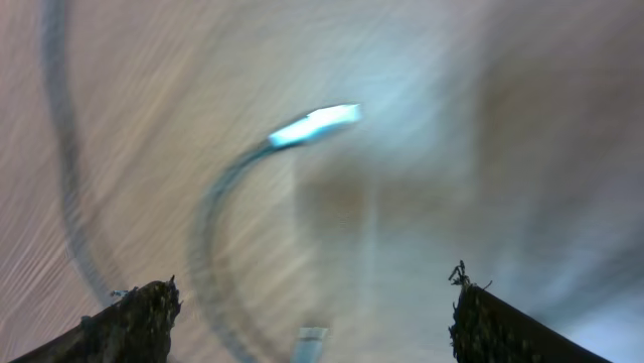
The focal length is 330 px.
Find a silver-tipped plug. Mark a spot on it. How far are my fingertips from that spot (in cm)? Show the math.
Where the fingertips would meet: pixel (318, 300), depth ≈ 9.5 cm
Silver-tipped plug: pixel (329, 119), depth ≈ 14.8 cm
Ahead = object depth − fingertip depth = 14.8 − 9.5 = 5.3 cm
Right of the fingertips ≈ 0.5 cm
Down from the fingertips ≈ -6.2 cm
Total distance = √(ahead² + right² + down²) = √(5.3² + 0.5² + (-6.2)²) = 8.2 cm
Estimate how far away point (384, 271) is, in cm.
15.3
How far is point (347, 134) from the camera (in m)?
0.15
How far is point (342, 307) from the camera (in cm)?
16.5
